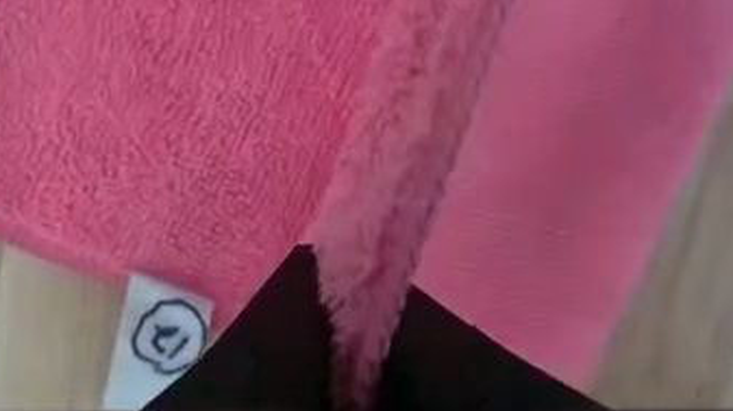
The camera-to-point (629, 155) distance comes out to 6.8 inches.
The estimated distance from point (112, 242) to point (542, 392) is 4.7 inches.
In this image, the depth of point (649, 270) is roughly 7.0 inches.
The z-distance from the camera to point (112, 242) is 6.2 inches.
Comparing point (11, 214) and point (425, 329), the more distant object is point (11, 214).
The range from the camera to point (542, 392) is 2.6 inches.
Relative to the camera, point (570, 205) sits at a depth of 6.8 inches.
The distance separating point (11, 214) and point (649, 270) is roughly 5.9 inches.
